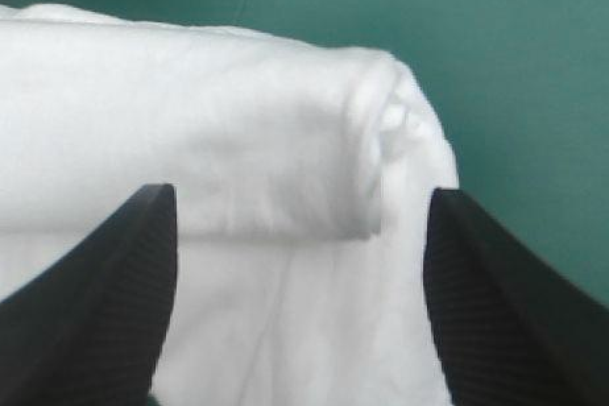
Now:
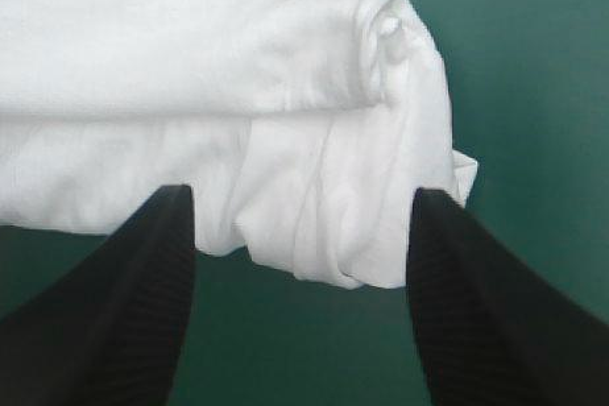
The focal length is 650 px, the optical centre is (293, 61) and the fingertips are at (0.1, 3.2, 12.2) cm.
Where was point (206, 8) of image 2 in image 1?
[99, 70]
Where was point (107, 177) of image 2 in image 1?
out of view
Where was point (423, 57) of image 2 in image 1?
[429, 153]
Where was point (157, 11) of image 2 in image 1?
[21, 69]
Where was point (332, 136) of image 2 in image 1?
[295, 265]
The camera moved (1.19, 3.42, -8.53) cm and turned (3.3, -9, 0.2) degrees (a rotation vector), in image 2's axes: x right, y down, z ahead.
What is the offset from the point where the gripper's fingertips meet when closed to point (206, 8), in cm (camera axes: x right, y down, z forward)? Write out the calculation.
Same point in image 1: (99, 70)
Lens distortion: small
Without the rotation = (99, 70) rotated by (-3.3, 9, -0.2) degrees = (206, 107)
Disparity in y = 107 - 8 = 99 px
Pixels from centre = 107 - 61 = 46 px
Depth = (focal length * move down - pixels from centre * move ahead) / disparity = (650 * 3.42 - 46 * (-8.53)) / 99 = (2223 - (-392.38)) / 99 = 2615.38 / 99 = 26.4 cm
Right of the camera = (x - centre x) * depth / focal length = (206 - 293) * 26.4 / 650 = -3.5 cm
Down from the camera = (y - centre y) * depth / focal length = (8 - 61) * 26.4 / 650 = -2.2 cm
Offset = (right, down, depth) - fingertips = (-3.5, -2.2, 26.4) - (0.1, 3.2, 12.2) = (-3.6, -5.4, 14.2) cm
Between the fingers? no
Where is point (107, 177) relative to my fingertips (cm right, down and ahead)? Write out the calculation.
Same point in image 1: out of view, so can't triangulate
Estimated depth ~ 29.5 cm
Right of the camera = (x - centre x) * depth / focal length = (107 - 293) * 29.5 / 650 = -8.4 cm
Down from the camera = (y - centre y) * depth / focal length = (177 - 61) * 29.5 / 650 = 5.3 cm
Offset = (right, down, depth) - fingertips = (-8.4, 5.3, 29.5) - (0.1, 3.2, 12.2) = (-8.5, 2.1, 17.3) cm
Between the fingers? no
